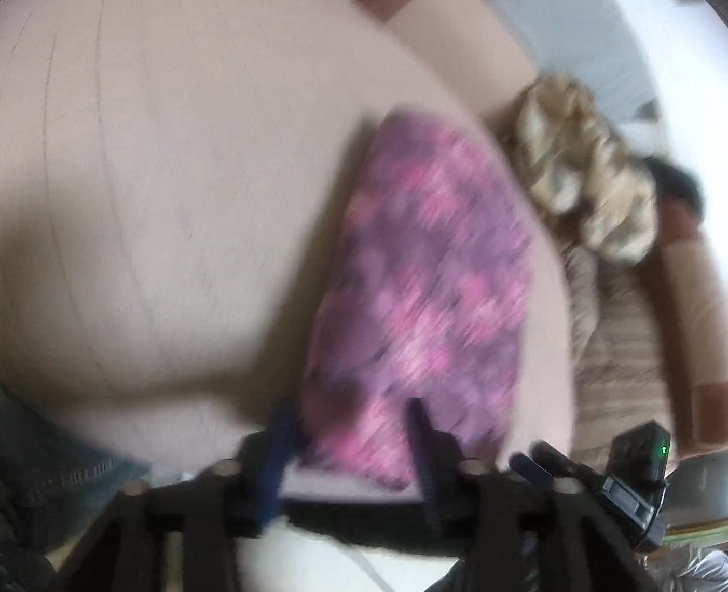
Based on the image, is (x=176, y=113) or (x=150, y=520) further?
(x=176, y=113)

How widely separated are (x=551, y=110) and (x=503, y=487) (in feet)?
2.548

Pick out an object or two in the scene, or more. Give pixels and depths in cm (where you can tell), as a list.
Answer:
- small folded cloth (423, 296)
- pale pinkish-beige bed sheet (147, 182): 14.5 cm
- striped brown cover (624, 348): 58.9 cm

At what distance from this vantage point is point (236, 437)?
0.511ft

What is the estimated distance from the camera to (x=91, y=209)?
12.0 cm

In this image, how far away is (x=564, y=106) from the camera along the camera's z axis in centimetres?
52.3

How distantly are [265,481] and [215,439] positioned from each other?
0.311ft

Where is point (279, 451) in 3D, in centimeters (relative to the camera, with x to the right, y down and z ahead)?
(-2.8, 5.1, 9.5)

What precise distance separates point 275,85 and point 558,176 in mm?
612

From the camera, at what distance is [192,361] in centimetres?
15.1

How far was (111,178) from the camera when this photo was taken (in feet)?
0.424

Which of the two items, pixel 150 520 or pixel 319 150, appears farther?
pixel 319 150

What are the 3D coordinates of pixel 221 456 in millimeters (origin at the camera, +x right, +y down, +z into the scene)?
(-78, 87, 146)

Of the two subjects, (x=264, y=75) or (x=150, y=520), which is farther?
(x=264, y=75)

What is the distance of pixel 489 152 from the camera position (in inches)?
22.35

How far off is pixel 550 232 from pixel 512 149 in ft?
0.709

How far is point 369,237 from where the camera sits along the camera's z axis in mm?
186

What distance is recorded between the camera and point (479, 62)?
509 mm
